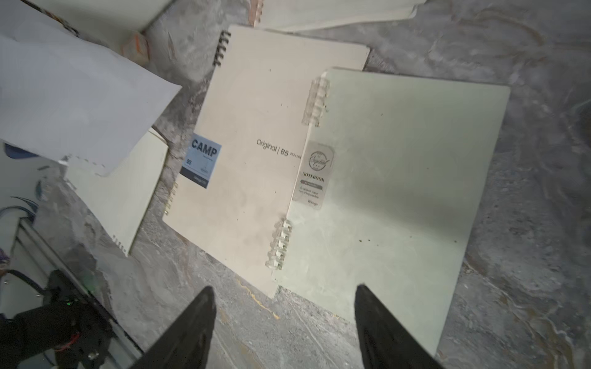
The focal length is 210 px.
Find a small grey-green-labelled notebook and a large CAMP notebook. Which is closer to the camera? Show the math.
Small grey-green-labelled notebook: at (400, 176), depth: about 19.1 cm
Large CAMP notebook: at (255, 127), depth: about 25.3 cm
Depths: 19.1 < 25.3
Closer to the camera: small grey-green-labelled notebook
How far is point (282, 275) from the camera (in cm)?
22.4
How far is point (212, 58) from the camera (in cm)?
29.1
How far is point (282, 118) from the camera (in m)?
0.240
